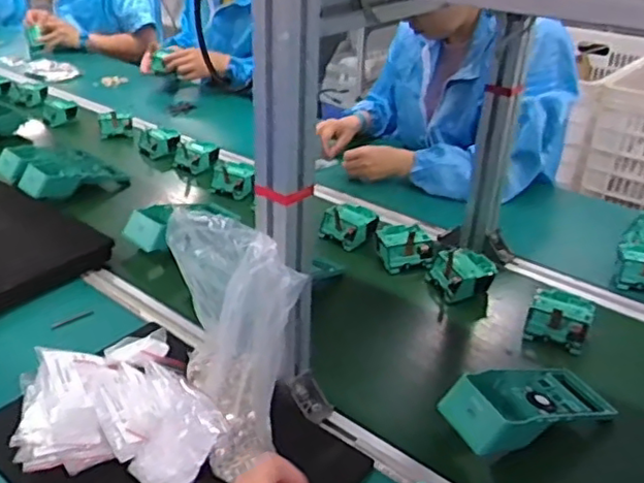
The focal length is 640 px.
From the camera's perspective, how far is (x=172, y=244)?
616 millimetres

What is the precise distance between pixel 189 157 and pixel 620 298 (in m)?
0.793

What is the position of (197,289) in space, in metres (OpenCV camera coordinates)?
(-0.125, 0.048, 0.637)

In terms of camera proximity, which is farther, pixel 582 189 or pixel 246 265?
pixel 582 189

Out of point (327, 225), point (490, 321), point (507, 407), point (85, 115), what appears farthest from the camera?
point (85, 115)

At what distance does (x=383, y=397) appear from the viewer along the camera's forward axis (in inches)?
29.35

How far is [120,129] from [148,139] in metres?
0.108

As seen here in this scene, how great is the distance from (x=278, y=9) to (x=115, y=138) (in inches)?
38.99

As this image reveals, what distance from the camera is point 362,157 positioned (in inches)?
47.30

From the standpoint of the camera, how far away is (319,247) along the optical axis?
1.024 m

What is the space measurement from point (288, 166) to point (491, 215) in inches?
19.13

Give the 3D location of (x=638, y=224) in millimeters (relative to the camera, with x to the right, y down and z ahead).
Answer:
(486, -26, 1009)

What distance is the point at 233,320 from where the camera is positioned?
0.594 m

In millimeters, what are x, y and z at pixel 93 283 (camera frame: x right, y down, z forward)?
(-328, 60, 905)

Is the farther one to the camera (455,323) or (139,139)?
(139,139)

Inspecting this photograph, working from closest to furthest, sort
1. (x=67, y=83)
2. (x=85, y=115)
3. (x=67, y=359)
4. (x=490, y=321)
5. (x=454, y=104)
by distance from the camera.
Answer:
1. (x=67, y=359)
2. (x=490, y=321)
3. (x=454, y=104)
4. (x=85, y=115)
5. (x=67, y=83)

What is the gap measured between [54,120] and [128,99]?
9.60 inches

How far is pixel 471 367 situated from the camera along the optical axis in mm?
832

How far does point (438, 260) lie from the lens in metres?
0.940

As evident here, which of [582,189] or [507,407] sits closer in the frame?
[507,407]

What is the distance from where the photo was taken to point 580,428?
0.723m

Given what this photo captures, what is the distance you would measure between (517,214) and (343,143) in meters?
0.376

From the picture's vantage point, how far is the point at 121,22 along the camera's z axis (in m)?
1.974
